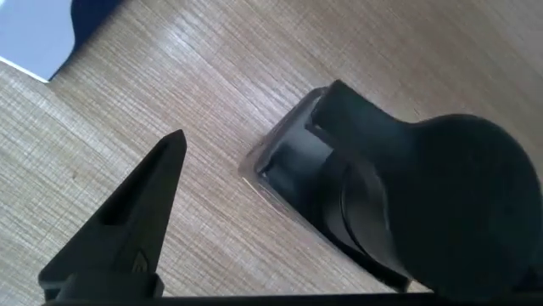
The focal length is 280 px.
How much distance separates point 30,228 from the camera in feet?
0.500

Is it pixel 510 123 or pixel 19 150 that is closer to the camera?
pixel 19 150

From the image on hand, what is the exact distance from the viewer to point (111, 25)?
0.521ft

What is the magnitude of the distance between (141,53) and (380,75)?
0.502 feet

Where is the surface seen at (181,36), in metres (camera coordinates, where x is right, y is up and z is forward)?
(-0.053, 0.069, 0.166)

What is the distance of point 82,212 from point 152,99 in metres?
0.076

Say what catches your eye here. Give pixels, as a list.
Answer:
- dark bottle [340, 178]

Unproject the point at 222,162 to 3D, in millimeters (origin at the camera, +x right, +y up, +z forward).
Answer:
(-29, -7, 172)

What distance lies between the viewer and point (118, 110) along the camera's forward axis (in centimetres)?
16.0

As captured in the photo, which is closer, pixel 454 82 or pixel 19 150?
pixel 19 150

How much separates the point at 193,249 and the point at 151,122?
0.080m

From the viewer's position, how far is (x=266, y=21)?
0.575 feet

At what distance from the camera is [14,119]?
15.0cm

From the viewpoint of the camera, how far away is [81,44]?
6.18 inches

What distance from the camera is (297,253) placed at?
182 millimetres

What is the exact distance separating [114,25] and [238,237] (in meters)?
0.145

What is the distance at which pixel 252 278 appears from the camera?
0.178 meters
